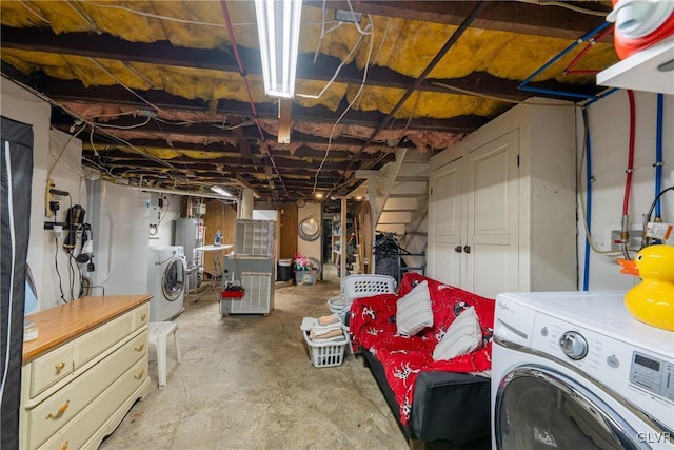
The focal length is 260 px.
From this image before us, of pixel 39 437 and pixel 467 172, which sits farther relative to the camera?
pixel 467 172

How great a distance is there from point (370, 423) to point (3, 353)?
74.2 inches

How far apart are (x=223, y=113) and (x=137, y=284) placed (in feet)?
7.98

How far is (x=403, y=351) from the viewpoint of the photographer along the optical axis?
6.72ft

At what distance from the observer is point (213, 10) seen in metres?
1.19

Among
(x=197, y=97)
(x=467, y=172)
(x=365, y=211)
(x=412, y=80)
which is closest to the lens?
(x=412, y=80)

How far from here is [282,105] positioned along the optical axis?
1746mm

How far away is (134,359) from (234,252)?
7.67 ft

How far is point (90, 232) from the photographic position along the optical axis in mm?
2404

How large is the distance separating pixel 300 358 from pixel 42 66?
3.04 meters

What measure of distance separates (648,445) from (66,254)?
340 centimetres

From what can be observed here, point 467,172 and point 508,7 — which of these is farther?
point 467,172

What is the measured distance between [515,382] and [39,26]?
8.96 ft

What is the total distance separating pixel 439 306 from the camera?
2234mm

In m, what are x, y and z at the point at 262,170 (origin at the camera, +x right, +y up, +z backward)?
(-1.10, 0.81, -3.88)

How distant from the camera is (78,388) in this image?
4.54ft

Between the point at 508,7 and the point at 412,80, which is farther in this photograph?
the point at 412,80

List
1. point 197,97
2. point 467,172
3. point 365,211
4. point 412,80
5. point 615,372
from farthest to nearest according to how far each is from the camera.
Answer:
point 365,211, point 467,172, point 197,97, point 412,80, point 615,372

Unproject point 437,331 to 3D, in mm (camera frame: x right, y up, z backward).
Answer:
(844, -893, -2189)

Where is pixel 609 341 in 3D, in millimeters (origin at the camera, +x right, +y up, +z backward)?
(756, -325, -725)

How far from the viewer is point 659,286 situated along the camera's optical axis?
80cm

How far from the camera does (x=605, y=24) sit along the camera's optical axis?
106cm

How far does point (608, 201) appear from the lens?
1476 millimetres
